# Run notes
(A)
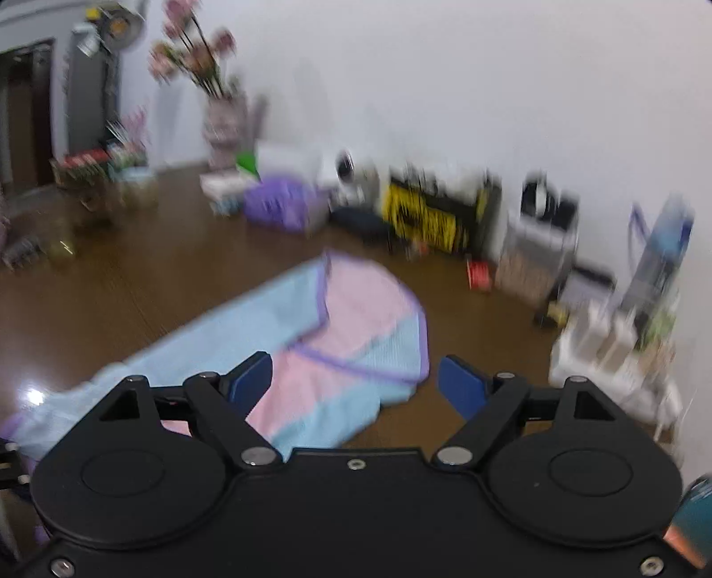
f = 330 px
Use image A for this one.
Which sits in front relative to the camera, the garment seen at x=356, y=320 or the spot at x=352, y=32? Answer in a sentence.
Comparing the garment seen at x=356, y=320 and the spot at x=352, y=32, the smaller distance from the camera belongs to the garment seen at x=356, y=320.
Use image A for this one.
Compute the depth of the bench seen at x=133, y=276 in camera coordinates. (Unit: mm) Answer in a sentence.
The distance between the lens and the bench seen at x=133, y=276 is 414 mm.
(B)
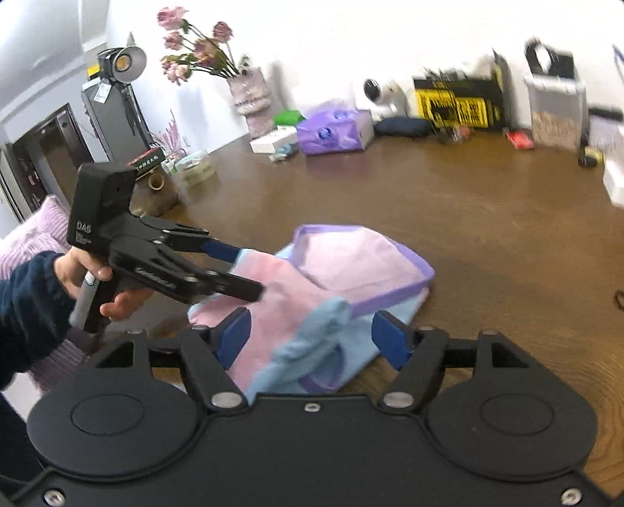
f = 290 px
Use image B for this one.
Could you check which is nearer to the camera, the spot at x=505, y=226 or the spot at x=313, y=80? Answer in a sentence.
In the depth comparison of the spot at x=505, y=226 and the spot at x=313, y=80, the closer one is the spot at x=505, y=226.
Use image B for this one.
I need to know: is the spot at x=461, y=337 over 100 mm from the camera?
Yes
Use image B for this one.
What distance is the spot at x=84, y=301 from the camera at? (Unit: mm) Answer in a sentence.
The spot at x=84, y=301 sits 208 mm from the camera.
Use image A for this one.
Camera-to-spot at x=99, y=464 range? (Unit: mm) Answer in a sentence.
The spot at x=99, y=464 lies at roughly 40 mm from the camera.
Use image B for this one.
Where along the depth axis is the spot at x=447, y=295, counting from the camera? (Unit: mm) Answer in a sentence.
Seen from the camera, the spot at x=447, y=295 lies at a depth of 226 mm.
